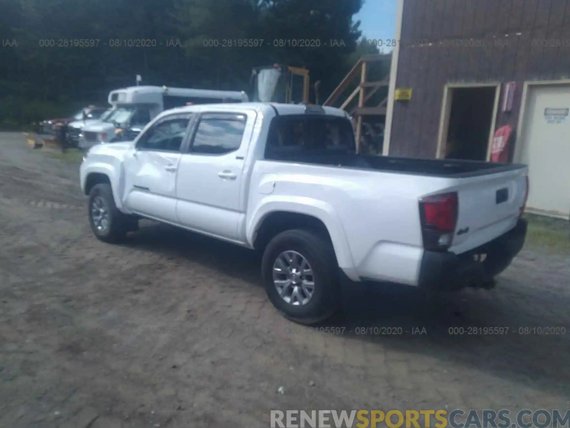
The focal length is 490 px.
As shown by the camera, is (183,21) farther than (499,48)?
Yes

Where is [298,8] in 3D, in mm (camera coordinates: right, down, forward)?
(903, -13719, 32384)

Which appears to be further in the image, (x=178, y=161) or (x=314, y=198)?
(x=178, y=161)

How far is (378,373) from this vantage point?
357 centimetres

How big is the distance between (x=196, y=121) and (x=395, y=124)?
6.68 meters

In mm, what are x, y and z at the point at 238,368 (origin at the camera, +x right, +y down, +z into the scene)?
(-338, 1125, 3550)

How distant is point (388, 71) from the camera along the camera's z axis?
15243mm

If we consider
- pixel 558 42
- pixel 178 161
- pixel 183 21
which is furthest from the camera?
pixel 183 21

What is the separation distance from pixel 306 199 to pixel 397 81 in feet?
25.1

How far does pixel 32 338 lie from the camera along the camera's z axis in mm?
3830

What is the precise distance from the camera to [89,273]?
5.30 meters

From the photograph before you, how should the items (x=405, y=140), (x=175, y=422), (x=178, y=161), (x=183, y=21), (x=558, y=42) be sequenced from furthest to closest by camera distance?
(x=183, y=21) > (x=405, y=140) > (x=558, y=42) > (x=178, y=161) > (x=175, y=422)

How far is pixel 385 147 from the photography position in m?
11.2

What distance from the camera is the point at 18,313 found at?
13.9 ft

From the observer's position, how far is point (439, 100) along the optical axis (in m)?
10.1

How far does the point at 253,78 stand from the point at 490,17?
5704 millimetres

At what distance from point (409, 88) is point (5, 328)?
901 cm

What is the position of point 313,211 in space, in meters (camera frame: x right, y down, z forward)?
(0.23, -0.02, 3.97)

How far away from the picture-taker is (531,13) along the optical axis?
846 cm

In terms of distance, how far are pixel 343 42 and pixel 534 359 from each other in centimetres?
3122

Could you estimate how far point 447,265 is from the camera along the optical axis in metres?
3.42

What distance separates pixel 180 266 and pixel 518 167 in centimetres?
373

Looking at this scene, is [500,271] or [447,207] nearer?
[447,207]
